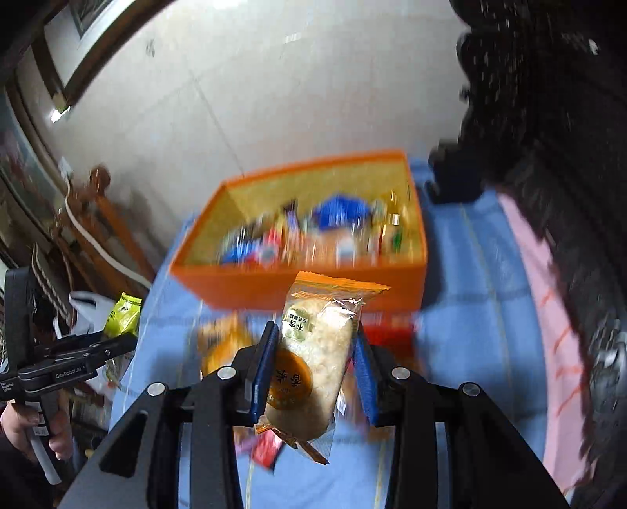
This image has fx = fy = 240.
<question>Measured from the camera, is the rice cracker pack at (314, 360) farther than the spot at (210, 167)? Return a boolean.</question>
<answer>false</answer>
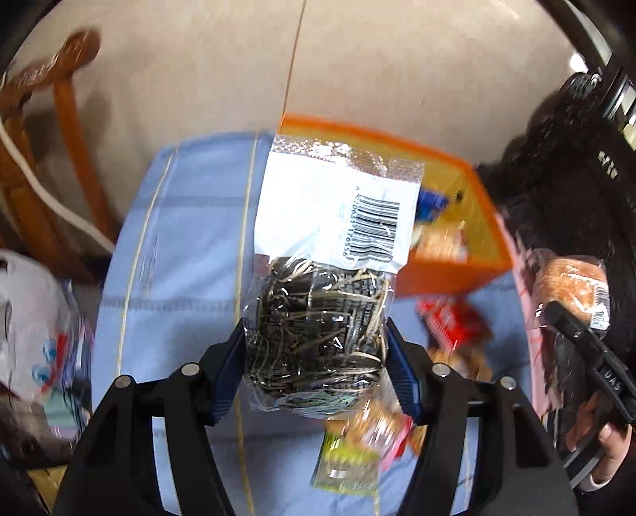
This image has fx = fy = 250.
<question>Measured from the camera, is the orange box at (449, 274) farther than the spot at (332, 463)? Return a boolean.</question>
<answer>true</answer>
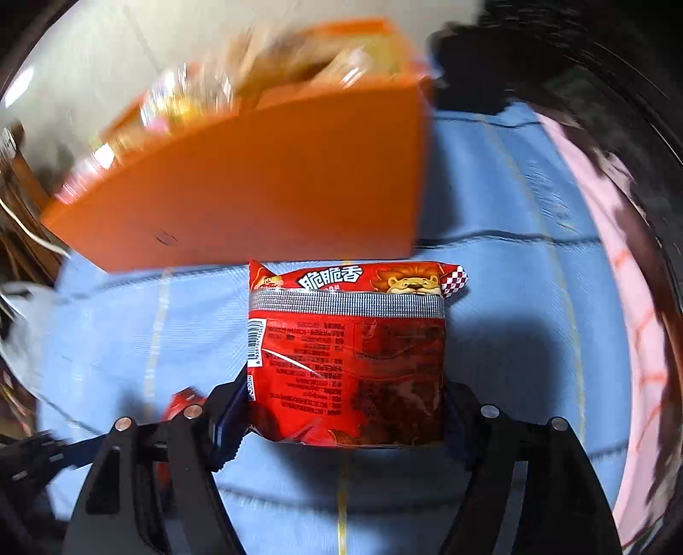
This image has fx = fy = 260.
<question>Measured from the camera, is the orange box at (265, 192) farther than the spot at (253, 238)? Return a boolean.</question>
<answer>false</answer>
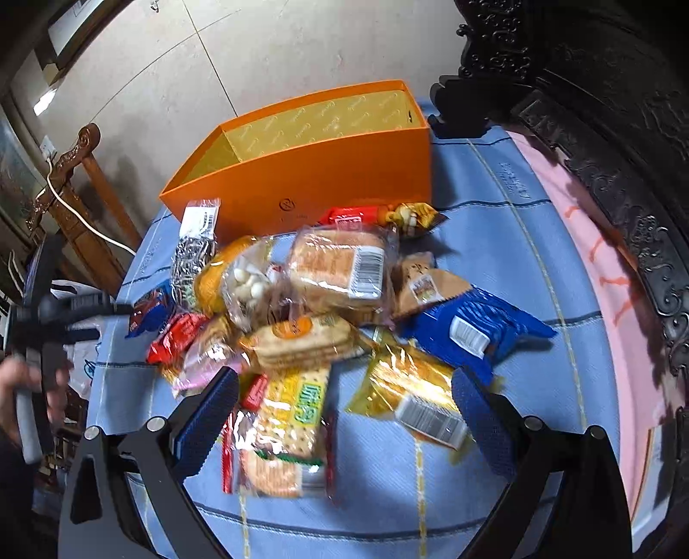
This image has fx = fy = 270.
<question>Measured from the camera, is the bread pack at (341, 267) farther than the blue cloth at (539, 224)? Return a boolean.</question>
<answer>false</answer>
